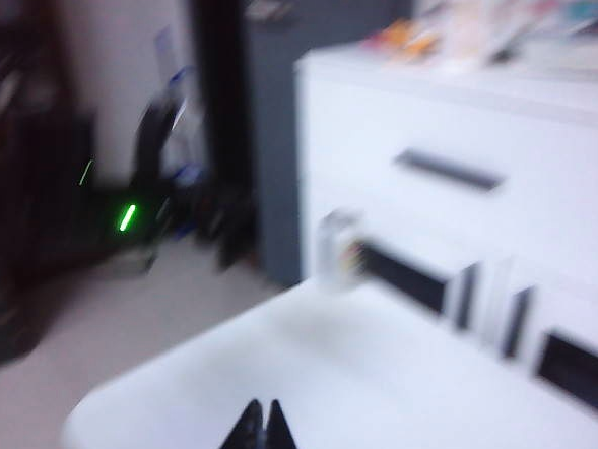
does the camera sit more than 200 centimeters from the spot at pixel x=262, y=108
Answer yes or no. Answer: No.
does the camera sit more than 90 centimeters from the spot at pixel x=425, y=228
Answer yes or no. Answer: No.
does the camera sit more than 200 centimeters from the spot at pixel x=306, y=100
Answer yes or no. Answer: No.
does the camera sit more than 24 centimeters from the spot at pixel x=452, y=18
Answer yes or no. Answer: Yes.
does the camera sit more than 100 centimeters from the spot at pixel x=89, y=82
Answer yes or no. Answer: Yes.
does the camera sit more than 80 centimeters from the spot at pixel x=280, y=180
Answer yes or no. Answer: Yes.
